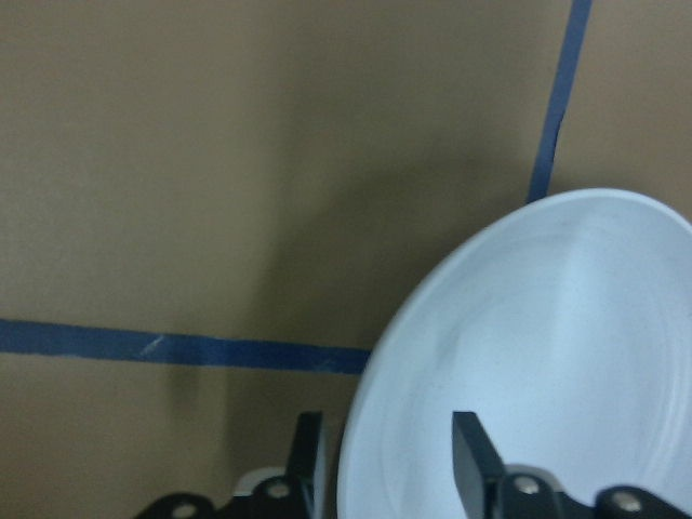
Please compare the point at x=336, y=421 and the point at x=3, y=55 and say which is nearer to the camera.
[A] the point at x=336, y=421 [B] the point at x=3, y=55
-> B
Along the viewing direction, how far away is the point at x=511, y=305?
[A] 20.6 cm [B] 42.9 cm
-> A
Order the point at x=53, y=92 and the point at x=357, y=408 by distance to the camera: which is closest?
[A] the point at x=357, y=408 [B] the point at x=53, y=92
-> B
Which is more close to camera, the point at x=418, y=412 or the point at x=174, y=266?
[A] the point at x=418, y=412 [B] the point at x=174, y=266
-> B
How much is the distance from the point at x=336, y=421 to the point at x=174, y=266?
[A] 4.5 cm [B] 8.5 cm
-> B
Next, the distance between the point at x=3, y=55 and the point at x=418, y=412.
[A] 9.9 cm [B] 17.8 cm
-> B
